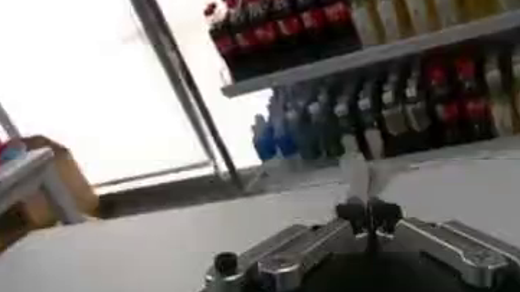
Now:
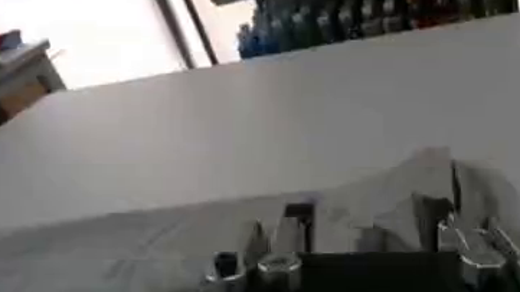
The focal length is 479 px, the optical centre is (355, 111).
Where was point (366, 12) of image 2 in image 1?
[387, 98]
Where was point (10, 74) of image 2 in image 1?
[8, 189]
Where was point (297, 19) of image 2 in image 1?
[314, 109]
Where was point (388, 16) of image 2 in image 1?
[410, 103]
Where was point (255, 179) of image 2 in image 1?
out of view
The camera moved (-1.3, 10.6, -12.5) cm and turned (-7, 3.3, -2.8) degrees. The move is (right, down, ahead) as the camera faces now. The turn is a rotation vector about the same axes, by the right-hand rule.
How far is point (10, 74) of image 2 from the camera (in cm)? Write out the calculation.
Match in image 1: (8, 189)
Lens distortion: small
Corrected for the turn = (8, 189) rotated by (7, -3.3, 2.8) degrees = (-34, 114)
Parallax in x = -34 - 10 = -44 px
Pixels from centre = -34 - 355 = -389 px
Depth = (focal length × move right - pixels from centre × move ahead) / parallax = (479 × (-1.3) - (-389) × (-12.5)) / (-44) = (-622.7 - 4862.5) / (-44) = -5485.2 / (-44) = 124.7 cm
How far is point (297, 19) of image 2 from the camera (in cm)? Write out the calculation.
Match in image 1: (314, 109)
Lens distortion: small
Corrected for the turn = (314, 109) rotated by (7, -3.3, 2.8) degrees = (287, 47)
Parallax in y = 47 - 19 = 28 px
Pixels from centre = 47 - 111 = -64 px
Depth = (focal length × move down - pixels from centre × move ahead) / parallax = (479 × 10.6 - (-64) × (-12.5)) / 28 = (5077.4 - 800) / 28 = 4277.4 / 28 = 152.8 cm
